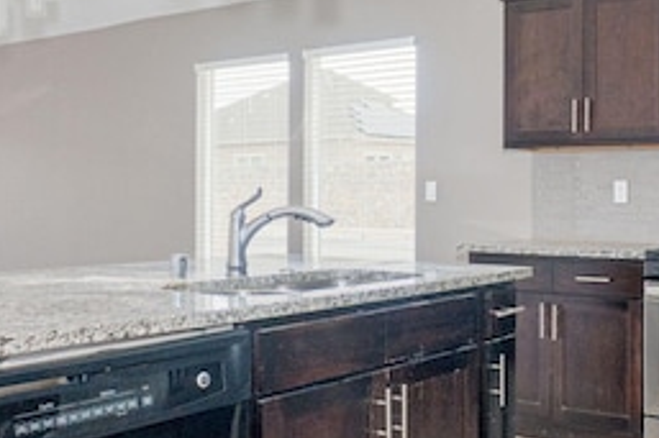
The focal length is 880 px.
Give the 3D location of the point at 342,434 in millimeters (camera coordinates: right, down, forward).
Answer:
(42, 558, 2309)

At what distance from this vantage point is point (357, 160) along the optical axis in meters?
5.67

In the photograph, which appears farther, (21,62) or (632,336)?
(21,62)

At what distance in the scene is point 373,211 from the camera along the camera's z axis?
18.4ft

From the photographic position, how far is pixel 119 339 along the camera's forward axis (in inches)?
71.4

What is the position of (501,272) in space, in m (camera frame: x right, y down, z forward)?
(0.58, 0.18, 2.89)

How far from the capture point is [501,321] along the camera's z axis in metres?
2.91

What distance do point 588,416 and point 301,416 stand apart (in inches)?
89.5

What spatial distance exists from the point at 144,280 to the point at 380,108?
3102 mm

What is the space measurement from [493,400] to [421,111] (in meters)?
2.70

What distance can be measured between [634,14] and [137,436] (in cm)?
322

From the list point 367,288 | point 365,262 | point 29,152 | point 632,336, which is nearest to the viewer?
point 367,288

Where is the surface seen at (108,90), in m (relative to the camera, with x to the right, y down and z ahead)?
(-1.65, -0.99, 7.15)

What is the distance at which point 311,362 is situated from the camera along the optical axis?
2.23 m

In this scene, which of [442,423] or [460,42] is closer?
[442,423]

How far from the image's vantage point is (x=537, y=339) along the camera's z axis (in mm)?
4181

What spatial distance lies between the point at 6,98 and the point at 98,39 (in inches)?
52.1

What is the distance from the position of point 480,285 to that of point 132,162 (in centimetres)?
464

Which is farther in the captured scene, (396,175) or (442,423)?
(396,175)

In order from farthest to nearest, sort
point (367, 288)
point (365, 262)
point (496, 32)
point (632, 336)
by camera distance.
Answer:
point (496, 32) → point (632, 336) → point (365, 262) → point (367, 288)

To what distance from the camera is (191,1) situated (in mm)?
6458

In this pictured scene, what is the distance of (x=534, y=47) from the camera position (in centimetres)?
443

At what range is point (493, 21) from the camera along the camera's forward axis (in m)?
4.94
